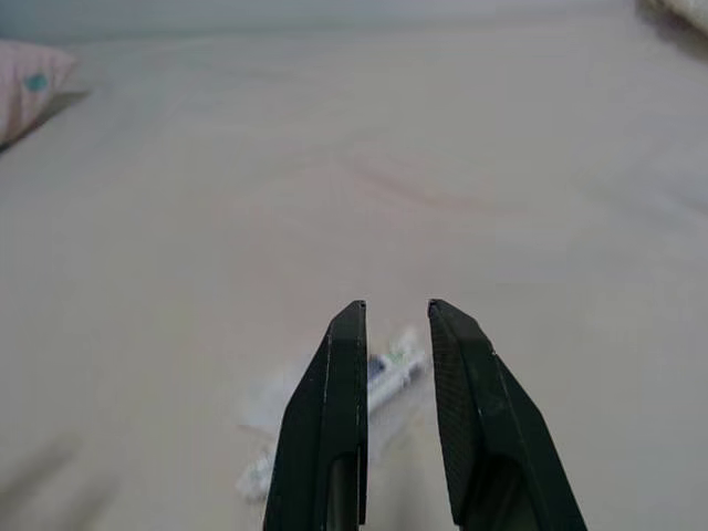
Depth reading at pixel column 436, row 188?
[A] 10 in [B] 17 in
B
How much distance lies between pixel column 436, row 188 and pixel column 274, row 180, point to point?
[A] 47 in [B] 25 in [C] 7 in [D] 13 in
C
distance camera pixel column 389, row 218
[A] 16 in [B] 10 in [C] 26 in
A
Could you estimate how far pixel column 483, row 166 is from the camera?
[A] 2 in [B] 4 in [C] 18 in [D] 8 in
C
